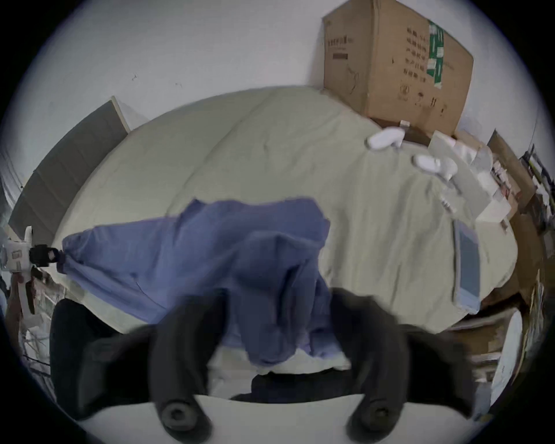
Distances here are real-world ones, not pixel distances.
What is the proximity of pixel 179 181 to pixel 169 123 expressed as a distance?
0.568m

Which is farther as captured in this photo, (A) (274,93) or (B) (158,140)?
(A) (274,93)

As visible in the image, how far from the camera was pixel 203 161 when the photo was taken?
315mm

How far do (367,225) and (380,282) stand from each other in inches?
3.14

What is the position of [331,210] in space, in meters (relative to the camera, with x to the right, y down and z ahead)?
(0.075, -0.017, 0.221)

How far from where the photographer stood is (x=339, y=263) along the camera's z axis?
17.5 cm

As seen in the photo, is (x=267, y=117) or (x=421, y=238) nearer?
(x=421, y=238)

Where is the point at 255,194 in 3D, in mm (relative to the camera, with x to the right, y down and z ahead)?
(-34, -42, 248)

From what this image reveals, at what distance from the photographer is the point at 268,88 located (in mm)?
759

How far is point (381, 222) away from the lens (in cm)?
20.4

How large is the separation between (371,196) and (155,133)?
0.846 metres

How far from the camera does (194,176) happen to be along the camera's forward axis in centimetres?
28.8

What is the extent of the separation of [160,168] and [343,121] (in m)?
0.517

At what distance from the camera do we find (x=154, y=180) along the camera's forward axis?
0.991ft

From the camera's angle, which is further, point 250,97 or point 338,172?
point 250,97

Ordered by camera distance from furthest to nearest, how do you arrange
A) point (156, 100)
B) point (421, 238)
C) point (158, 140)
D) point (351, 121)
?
point (156, 100) > point (158, 140) > point (351, 121) > point (421, 238)

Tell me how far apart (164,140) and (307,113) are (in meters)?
0.493

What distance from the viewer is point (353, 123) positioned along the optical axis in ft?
1.297

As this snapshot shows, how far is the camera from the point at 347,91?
0.506 meters

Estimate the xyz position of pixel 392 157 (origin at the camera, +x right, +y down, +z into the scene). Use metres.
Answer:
(0.260, -0.145, 0.294)

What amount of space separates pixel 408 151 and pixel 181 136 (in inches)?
26.30

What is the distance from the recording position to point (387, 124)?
41.9cm

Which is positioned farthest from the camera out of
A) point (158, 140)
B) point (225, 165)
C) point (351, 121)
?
point (158, 140)
